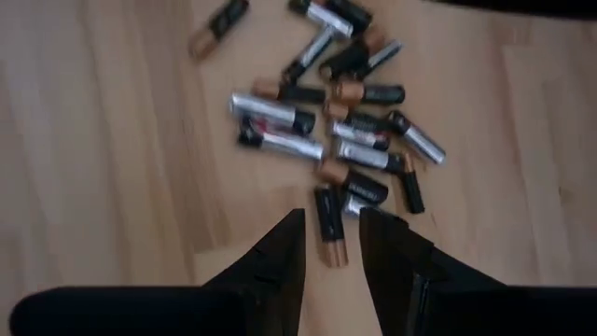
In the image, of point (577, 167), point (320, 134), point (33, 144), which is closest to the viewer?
point (33, 144)

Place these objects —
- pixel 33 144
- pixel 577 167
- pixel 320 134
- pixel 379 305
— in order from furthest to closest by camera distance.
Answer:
pixel 577 167, pixel 320 134, pixel 33 144, pixel 379 305

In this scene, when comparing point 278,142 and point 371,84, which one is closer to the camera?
point 278,142

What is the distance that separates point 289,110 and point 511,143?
8.06 inches

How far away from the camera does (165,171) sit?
0.16 m

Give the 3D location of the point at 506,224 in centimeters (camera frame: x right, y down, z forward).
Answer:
(17.1, 4.5, 24.9)

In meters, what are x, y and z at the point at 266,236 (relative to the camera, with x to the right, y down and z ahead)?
(-0.009, 0.018, 0.081)

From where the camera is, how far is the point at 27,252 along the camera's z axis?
0.14 meters

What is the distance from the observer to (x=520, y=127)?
0.26 meters

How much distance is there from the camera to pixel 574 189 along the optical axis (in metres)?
0.28

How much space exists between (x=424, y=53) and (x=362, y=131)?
3.52 inches

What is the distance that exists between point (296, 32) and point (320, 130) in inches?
2.47

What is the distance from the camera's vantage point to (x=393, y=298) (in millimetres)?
76

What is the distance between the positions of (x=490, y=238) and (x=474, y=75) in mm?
132

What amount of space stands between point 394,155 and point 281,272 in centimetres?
15.6

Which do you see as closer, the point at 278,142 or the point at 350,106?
the point at 278,142

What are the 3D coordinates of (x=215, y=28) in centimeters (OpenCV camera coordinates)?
(-4.6, -7.6, 16.1)

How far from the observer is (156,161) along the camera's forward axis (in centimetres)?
15.6

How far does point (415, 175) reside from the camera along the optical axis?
8.15 inches

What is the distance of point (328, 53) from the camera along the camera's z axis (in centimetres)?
19.4

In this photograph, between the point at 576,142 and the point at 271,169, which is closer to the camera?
the point at 271,169

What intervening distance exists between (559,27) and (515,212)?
188 mm

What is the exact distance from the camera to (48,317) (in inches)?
1.39
